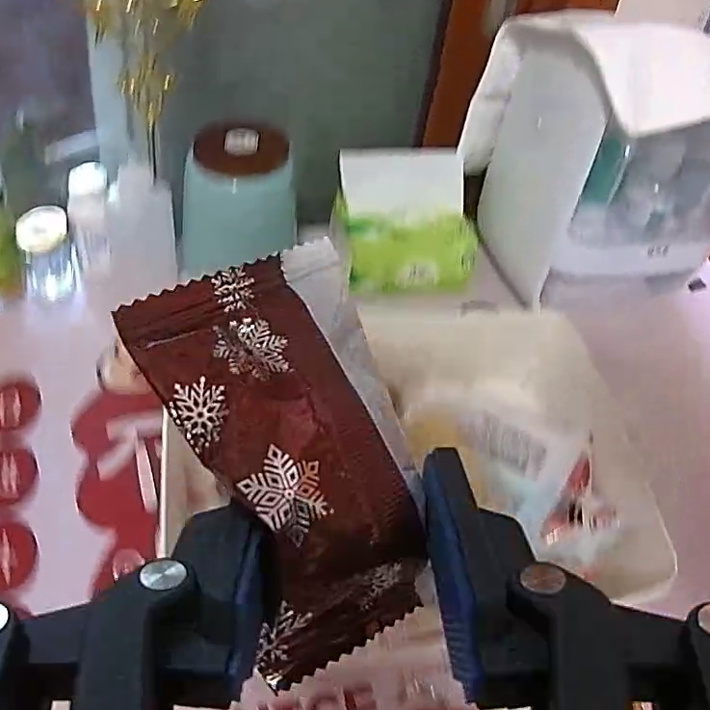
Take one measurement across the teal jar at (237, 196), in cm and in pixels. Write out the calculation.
Actual size ≈ 10.0 cm
Opposite edges: (182, 200), (294, 192)
Apparent size = √((294 - 182)² + (200 - 192)²) = 112 px
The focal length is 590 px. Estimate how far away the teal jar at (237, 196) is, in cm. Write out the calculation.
Distance from the camera = focal length × actual size / apparent size = 590 × 10.0 / 112 = 52.7 cm
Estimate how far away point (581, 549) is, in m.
0.37
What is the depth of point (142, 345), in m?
0.10
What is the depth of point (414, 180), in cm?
56.8
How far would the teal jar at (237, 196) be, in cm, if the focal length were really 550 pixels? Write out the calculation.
Distance from the camera = focal length × actual size / apparent size = 550 × 10.0 / 112 = 49.1 cm
